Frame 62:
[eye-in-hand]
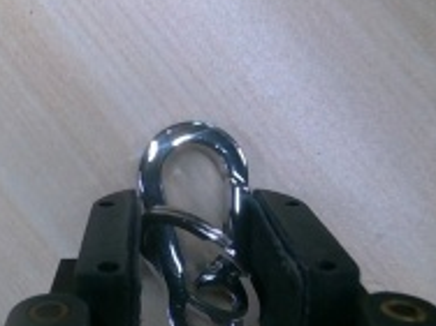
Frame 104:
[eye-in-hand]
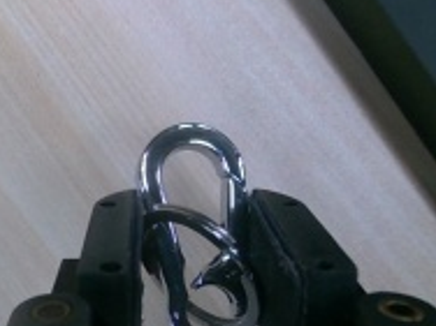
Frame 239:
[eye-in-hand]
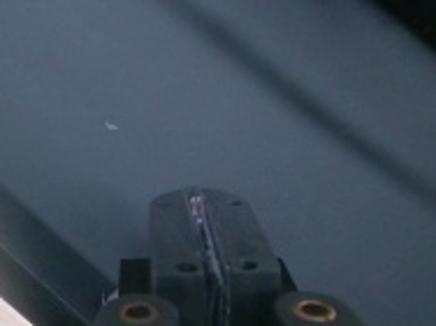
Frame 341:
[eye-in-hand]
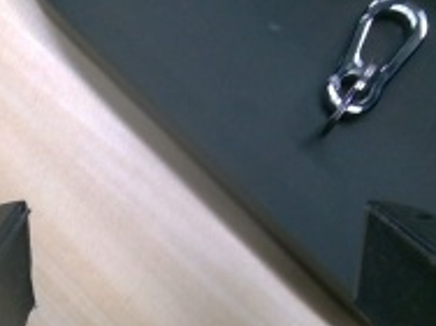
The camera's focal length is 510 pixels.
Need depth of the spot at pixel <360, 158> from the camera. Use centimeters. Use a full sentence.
Looking through the camera, the spot at pixel <360, 158> is about 19 centimeters away.
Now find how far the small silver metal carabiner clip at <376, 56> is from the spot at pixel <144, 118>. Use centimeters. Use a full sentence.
Measured point to point, the spot at pixel <144, 118> and the small silver metal carabiner clip at <376, 56> are 9 centimeters apart.
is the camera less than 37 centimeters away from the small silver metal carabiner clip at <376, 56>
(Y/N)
Y
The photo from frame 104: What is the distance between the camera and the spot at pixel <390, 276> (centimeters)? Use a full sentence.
The spot at pixel <390, 276> sits 16 centimeters from the camera.
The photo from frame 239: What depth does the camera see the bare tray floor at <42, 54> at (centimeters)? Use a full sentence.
Along the camera's viewing axis, the bare tray floor at <42, 54> is 17 centimeters out.
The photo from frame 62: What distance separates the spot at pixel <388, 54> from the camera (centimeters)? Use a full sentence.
Measured from the camera, the spot at pixel <388, 54> is 11 centimeters away.
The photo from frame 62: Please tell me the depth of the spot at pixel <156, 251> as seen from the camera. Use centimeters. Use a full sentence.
In camera coordinates, the spot at pixel <156, 251> has a depth of 9 centimeters.
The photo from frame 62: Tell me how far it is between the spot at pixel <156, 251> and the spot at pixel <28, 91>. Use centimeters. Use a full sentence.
The spot at pixel <156, 251> and the spot at pixel <28, 91> are 5 centimeters apart.
